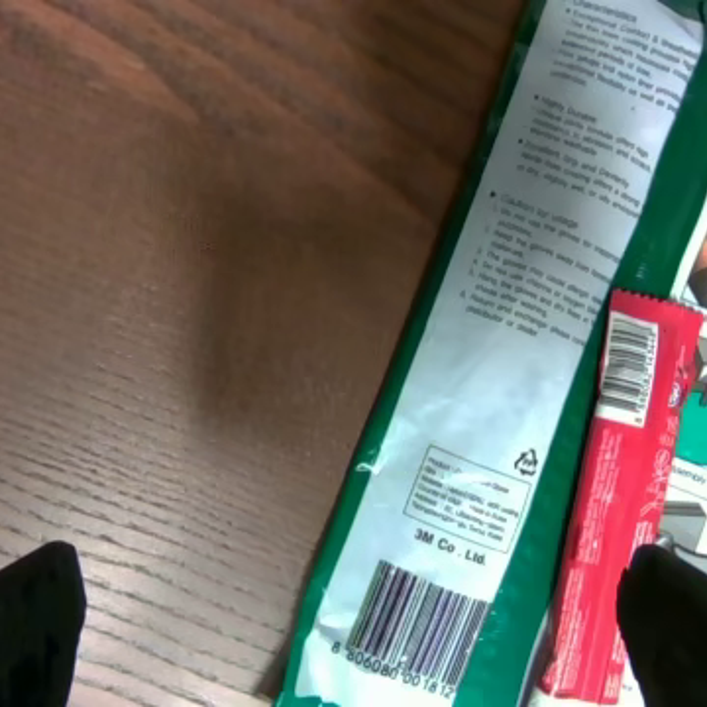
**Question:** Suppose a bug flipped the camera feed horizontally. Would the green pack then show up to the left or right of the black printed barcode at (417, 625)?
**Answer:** left

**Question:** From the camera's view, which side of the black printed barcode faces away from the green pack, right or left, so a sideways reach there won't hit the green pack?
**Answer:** left

